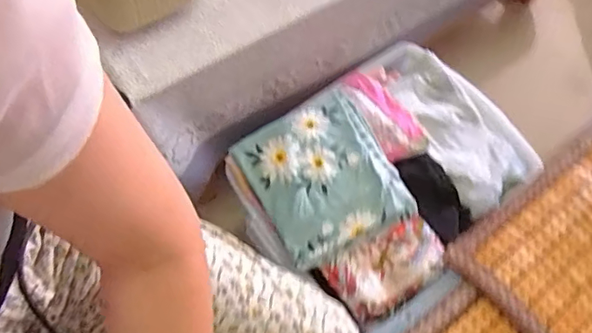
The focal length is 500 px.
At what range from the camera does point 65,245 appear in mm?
474

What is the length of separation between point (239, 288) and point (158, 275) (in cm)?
17.1

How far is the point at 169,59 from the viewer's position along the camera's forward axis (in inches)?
26.24

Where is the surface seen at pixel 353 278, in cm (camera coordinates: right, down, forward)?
(8.0, 15.5, 69.5)

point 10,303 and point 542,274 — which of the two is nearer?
point 10,303

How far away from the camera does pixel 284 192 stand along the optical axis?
73.7 centimetres

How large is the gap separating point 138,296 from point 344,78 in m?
0.596

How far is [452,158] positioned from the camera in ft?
2.667

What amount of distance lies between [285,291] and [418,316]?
203 mm

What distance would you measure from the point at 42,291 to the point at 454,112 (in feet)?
2.194

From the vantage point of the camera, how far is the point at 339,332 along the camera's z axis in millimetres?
511

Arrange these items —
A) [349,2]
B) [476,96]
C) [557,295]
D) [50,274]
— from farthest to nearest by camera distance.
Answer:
[476,96] → [349,2] → [557,295] → [50,274]

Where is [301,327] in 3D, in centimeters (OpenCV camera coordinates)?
(0.6, 15.9, 49.5)

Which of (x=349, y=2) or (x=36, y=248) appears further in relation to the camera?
(x=349, y=2)

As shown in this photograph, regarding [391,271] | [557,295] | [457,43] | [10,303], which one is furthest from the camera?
[457,43]

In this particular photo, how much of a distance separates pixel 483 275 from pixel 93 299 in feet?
1.500

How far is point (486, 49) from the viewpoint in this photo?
1352mm

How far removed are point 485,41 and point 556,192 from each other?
0.747 meters

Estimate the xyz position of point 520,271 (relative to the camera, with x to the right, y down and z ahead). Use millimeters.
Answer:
(285, 133, 634)

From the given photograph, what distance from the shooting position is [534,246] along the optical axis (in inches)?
25.70

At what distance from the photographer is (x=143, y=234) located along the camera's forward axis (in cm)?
30.3

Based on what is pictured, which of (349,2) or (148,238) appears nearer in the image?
(148,238)

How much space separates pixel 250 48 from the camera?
2.349ft
